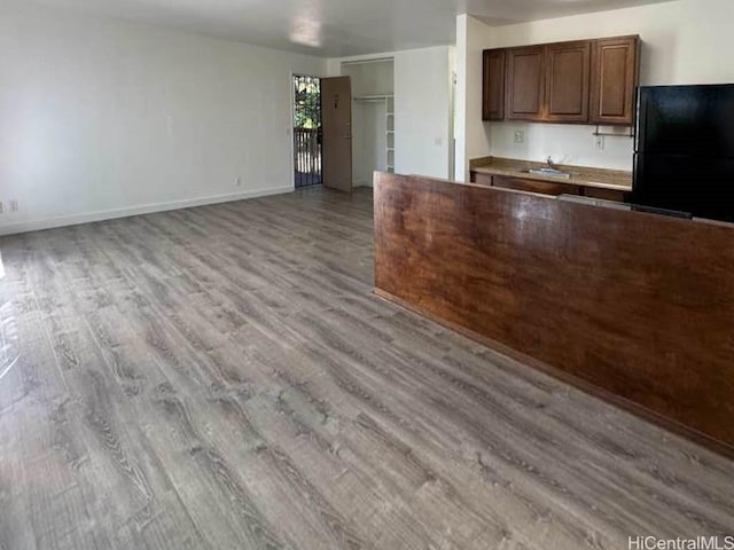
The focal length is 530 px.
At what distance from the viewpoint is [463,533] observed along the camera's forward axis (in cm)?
185

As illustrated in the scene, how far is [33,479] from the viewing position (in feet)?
7.06

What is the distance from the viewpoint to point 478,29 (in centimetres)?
578

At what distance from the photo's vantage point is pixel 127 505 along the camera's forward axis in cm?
200

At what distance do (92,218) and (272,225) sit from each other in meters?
2.45

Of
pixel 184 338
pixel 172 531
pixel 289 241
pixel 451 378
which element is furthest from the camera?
pixel 289 241

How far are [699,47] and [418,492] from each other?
4639 millimetres

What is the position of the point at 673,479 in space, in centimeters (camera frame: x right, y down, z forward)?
(122, 81, 212)

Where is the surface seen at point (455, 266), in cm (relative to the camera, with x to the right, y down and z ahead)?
(58, -6, 347)

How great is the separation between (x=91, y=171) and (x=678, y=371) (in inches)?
276

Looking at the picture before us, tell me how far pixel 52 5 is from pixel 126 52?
1.07 metres

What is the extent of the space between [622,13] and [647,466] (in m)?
4.53

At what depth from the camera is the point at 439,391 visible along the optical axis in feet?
9.30

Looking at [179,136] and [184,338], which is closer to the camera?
[184,338]

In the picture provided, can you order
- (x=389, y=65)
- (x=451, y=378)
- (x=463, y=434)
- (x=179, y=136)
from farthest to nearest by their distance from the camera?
1. (x=389, y=65)
2. (x=179, y=136)
3. (x=451, y=378)
4. (x=463, y=434)

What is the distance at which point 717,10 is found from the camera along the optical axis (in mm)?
4484

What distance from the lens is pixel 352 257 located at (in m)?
5.44

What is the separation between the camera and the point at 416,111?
8.53m

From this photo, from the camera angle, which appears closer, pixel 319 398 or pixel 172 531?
pixel 172 531

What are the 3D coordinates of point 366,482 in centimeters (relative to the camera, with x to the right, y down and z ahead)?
(0, 82, 212)

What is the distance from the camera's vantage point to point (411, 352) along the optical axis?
3.30 metres

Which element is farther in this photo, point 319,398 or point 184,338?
point 184,338

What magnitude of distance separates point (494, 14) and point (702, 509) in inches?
195
